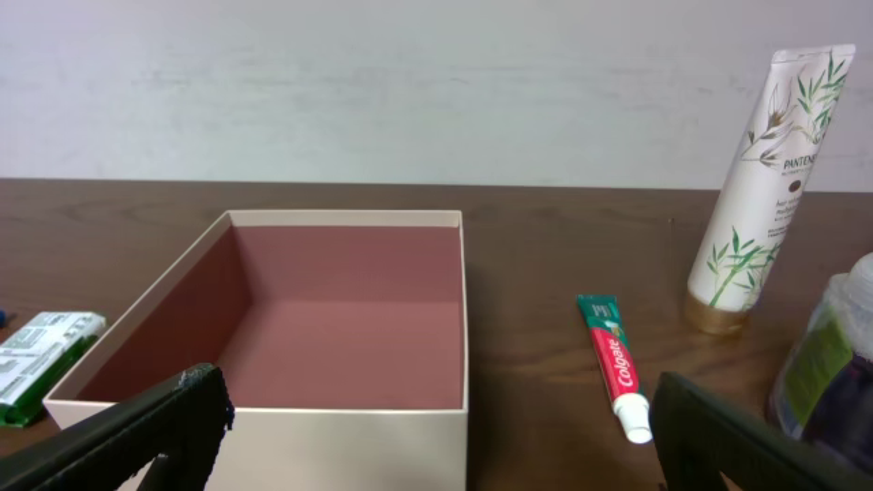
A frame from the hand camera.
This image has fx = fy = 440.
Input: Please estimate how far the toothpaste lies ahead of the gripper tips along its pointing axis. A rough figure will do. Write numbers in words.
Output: seventeen centimetres
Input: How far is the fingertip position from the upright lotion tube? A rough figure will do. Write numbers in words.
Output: thirty centimetres
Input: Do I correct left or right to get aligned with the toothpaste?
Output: right
